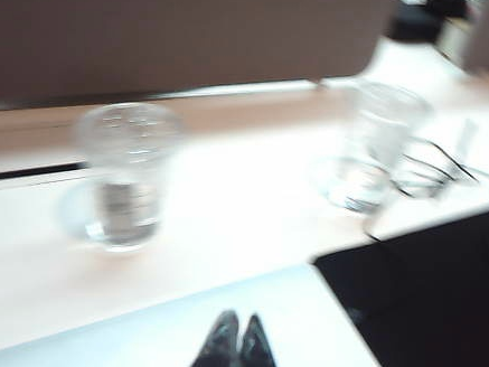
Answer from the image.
Along the line the hand is pointing, how far ahead of the fingertips does the laptop at (147, 340) lie? Measure in cm. A rough figure will do.

About 21 cm

What is the two-direction offset between the gripper axis and the laptop at (147, 340)? Measure in cm. A rough figure will do.

11 cm to the left / 27 cm down

